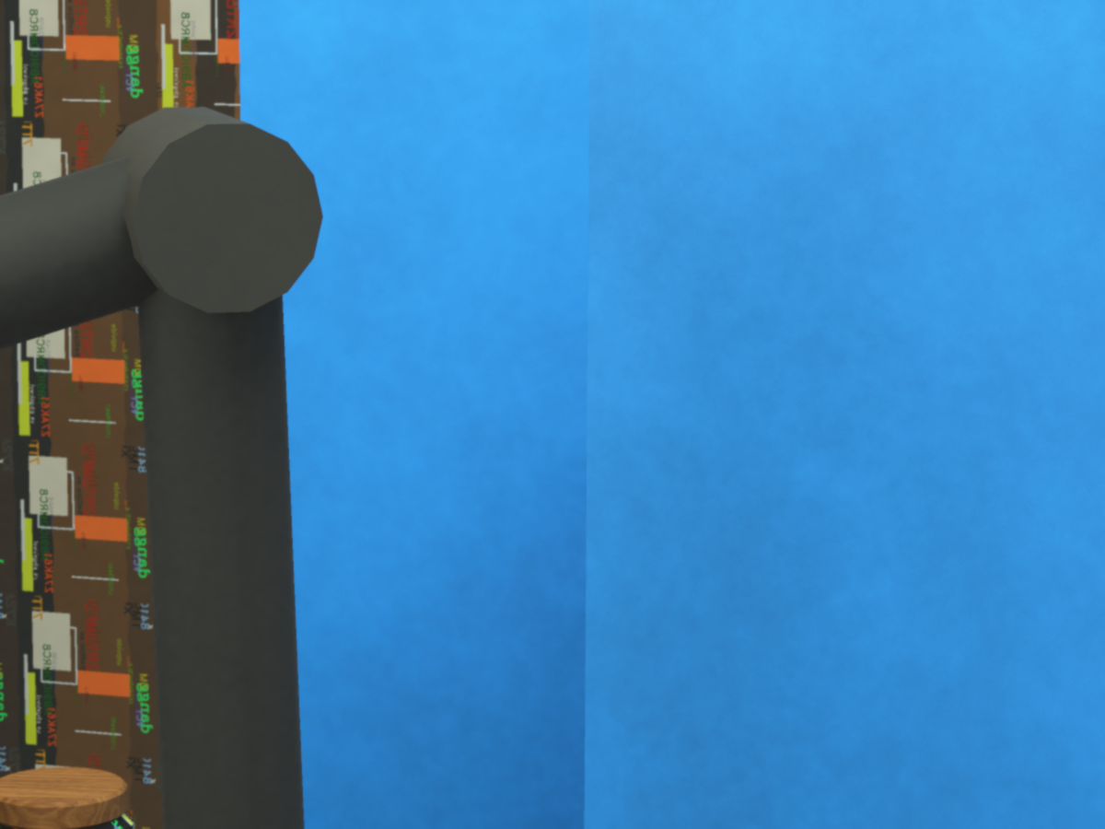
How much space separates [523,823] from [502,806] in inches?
0.53

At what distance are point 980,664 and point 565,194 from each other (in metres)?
0.498

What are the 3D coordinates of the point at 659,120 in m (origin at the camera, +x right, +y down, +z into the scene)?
(0.040, -0.110, 1.300)

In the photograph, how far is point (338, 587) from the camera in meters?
1.760

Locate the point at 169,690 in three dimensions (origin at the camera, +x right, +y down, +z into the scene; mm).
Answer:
(-126, 91, 1146)

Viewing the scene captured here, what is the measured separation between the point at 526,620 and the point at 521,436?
9.3 centimetres

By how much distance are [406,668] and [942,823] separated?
0.523 m

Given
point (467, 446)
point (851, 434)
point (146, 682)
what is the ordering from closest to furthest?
1. point (851, 434)
2. point (467, 446)
3. point (146, 682)

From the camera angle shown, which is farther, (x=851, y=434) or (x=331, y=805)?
(x=331, y=805)

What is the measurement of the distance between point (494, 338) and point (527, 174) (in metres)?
0.083

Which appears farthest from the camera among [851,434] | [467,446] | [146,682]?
[146,682]

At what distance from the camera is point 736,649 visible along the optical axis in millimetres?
1316

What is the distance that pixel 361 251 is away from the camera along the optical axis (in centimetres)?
172.7

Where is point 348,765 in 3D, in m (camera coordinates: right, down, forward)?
(-0.104, 0.179, 1.774)

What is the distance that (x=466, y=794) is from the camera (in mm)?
1761

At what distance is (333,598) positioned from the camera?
5.778 feet

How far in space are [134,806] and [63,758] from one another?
0.346ft

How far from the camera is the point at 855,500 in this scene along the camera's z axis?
1281 millimetres

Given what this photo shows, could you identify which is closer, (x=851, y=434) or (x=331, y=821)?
(x=851, y=434)

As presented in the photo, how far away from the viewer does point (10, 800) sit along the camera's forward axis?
1745 mm

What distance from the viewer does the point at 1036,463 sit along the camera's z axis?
1243mm

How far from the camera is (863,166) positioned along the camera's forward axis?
1.260m

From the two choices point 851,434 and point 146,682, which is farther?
point 146,682
